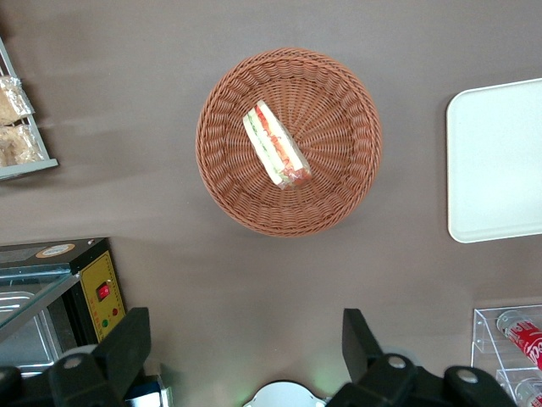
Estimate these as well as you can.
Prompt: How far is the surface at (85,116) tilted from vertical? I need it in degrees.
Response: 90

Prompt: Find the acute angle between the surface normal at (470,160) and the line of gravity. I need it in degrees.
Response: 0

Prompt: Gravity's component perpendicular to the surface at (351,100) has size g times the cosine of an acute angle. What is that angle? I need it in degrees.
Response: 65

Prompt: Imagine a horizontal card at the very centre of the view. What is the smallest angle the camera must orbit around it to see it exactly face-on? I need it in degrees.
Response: 15

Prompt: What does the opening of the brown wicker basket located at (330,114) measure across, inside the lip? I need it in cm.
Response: 27.3

